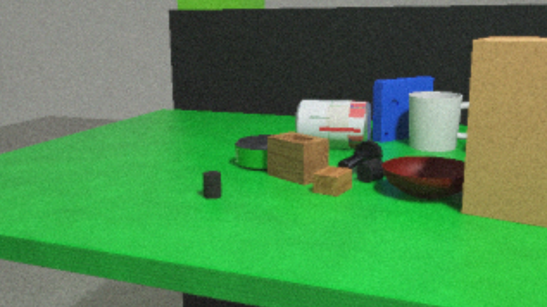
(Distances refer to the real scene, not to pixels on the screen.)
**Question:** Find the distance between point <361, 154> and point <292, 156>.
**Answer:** approx. 0.101 m

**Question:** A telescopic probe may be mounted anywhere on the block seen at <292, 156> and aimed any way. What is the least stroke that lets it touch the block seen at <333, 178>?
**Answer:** approx. 0.018 m

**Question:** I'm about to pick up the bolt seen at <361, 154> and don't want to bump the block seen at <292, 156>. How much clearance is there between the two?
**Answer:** approx. 0.012 m

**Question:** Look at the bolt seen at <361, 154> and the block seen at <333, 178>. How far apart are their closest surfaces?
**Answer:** approx. 0.026 m

